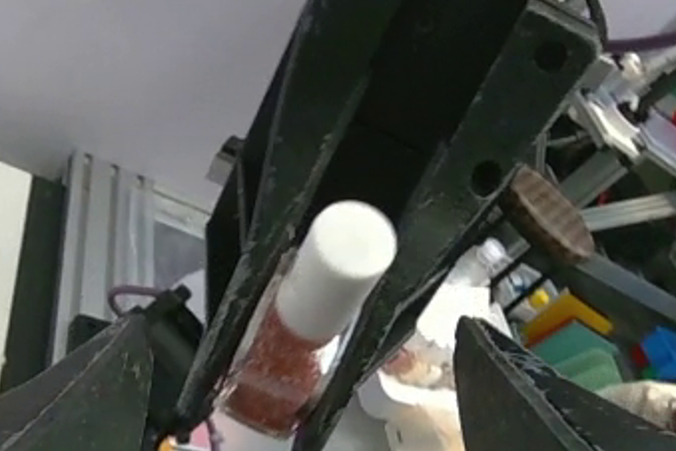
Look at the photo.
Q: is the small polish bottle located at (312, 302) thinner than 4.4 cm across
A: Yes
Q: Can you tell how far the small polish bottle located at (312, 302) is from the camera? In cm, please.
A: Around 15.6 cm
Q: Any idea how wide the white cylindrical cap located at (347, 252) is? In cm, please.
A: Around 1.5 cm
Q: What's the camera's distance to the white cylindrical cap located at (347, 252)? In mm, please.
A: Around 147 mm
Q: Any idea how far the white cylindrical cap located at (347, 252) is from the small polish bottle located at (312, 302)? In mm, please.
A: Around 15 mm
